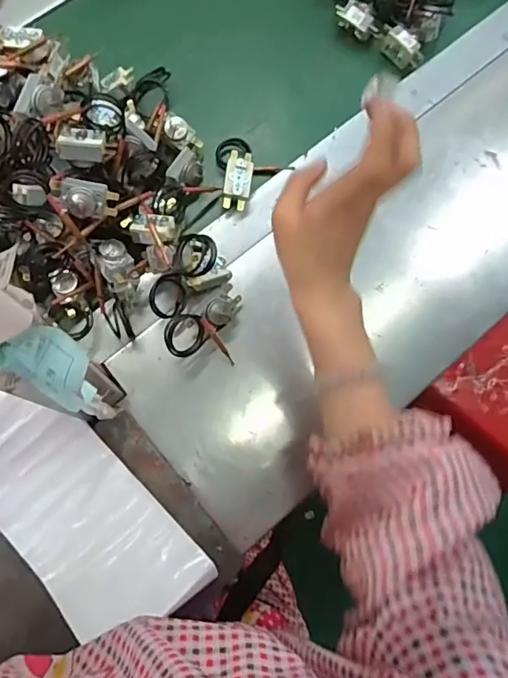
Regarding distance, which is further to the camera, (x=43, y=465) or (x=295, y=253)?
(x=43, y=465)

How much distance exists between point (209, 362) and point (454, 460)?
0.236 meters

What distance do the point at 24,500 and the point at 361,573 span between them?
0.274 metres

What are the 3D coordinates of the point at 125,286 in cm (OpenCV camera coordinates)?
(-12.4, -5.0, 46.7)

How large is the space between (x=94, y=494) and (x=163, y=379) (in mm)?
122

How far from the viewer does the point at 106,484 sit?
42.9 centimetres

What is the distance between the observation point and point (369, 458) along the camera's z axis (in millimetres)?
344

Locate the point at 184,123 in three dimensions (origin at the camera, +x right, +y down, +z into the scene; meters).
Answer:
(-0.076, -0.231, 0.526)

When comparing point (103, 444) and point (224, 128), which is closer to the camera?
point (103, 444)

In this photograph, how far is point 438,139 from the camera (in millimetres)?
555

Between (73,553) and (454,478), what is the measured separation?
0.989 ft

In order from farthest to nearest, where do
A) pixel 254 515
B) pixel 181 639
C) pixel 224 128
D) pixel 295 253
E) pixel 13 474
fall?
pixel 224 128 → pixel 254 515 → pixel 13 474 → pixel 295 253 → pixel 181 639

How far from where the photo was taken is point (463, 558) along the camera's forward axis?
32.6cm

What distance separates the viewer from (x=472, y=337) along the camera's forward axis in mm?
523

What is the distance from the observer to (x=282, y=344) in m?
0.501

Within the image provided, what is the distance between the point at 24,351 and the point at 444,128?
1.714 ft

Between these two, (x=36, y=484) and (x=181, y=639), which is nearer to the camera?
(x=181, y=639)

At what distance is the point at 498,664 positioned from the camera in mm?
263

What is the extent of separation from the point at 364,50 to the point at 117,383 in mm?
478

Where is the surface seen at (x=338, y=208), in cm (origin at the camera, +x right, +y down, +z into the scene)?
(5.5, -8.8, 34.0)

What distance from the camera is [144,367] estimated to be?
0.485 meters

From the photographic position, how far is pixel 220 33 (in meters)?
0.592

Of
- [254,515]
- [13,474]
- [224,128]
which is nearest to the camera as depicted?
[13,474]
